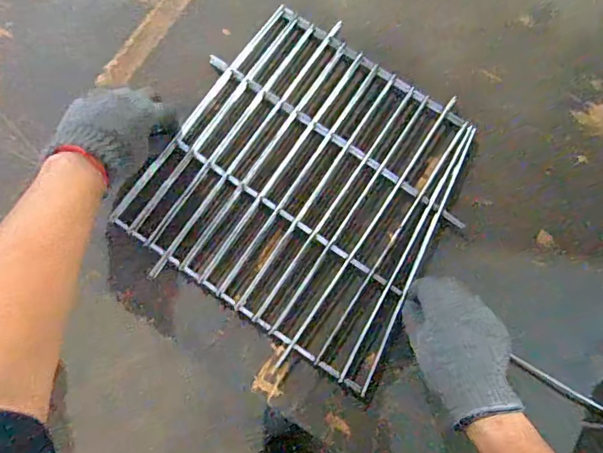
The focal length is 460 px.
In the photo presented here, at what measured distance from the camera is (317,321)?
0.523 metres

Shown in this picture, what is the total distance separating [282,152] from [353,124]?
9.7cm

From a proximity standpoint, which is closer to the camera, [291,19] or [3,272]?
[3,272]

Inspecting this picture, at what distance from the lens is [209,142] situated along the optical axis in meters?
0.558

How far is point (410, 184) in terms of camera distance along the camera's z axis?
566 millimetres

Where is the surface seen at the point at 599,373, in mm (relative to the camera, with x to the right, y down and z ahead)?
(346, 171, 539)

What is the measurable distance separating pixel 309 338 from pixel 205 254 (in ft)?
0.507

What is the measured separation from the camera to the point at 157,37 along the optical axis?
0.595 m

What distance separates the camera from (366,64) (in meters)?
0.590

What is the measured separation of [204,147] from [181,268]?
149 millimetres

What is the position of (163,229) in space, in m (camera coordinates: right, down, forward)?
(-0.161, 0.004, 0.530)

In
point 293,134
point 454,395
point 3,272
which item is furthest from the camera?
point 293,134

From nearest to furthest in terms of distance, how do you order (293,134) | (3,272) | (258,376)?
(3,272), (258,376), (293,134)

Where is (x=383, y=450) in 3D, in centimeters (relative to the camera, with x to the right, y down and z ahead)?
(8.6, 23.6, 48.4)

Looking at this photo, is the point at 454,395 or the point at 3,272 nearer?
the point at 3,272

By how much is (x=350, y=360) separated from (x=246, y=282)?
14.7cm

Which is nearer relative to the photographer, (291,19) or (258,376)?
(258,376)

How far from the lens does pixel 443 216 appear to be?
1.825ft

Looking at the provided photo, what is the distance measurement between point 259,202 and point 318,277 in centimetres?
11.3

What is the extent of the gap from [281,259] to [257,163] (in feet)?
0.401

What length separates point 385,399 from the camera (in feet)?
1.653

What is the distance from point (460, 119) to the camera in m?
0.580

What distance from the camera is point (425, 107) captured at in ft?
1.928
